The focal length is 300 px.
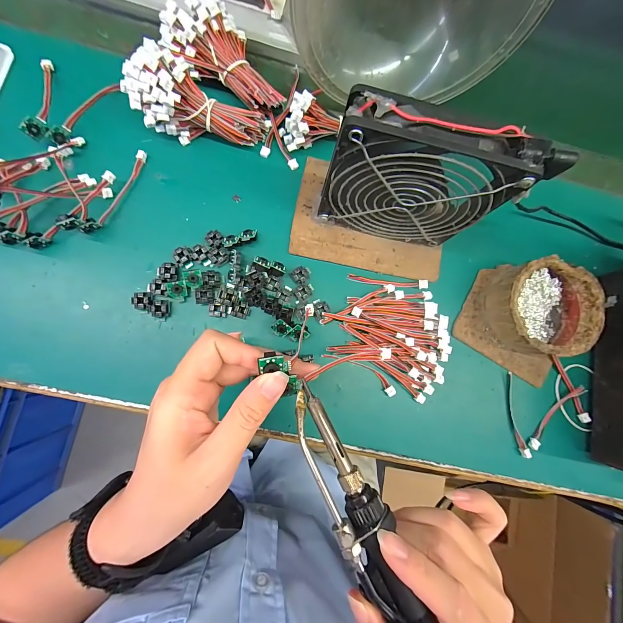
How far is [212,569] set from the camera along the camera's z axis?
209 mm

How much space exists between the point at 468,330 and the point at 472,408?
7.2 centimetres

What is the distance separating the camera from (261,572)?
214 mm

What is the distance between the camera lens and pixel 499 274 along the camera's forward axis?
28.6 centimetres

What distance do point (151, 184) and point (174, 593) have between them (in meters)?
0.310

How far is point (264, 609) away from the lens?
7.47 inches

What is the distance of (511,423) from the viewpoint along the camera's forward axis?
0.906ft

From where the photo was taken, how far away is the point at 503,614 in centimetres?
15.4

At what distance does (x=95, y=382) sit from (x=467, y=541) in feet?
0.943

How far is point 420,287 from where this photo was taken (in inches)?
10.92

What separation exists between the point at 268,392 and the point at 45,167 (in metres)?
0.282

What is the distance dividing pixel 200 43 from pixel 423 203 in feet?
0.764

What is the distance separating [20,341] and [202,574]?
0.230 metres

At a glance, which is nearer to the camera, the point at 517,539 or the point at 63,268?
the point at 63,268

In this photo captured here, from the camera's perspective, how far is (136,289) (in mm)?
255

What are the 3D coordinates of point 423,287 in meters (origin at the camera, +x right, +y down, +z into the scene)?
(0.104, -0.022, 0.277)

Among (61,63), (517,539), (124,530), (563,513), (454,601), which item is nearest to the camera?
(454,601)

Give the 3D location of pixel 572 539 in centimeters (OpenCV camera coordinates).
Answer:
(65.1, 56.8, 74.1)

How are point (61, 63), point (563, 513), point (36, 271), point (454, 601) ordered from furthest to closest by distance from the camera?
point (563, 513) > point (61, 63) > point (36, 271) > point (454, 601)

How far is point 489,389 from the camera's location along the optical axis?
278 millimetres

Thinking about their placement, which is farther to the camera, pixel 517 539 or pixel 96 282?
pixel 517 539

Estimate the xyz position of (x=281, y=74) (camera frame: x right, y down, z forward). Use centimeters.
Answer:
(-3.0, -23.9, 29.9)

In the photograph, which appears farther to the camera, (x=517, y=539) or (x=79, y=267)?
(x=517, y=539)
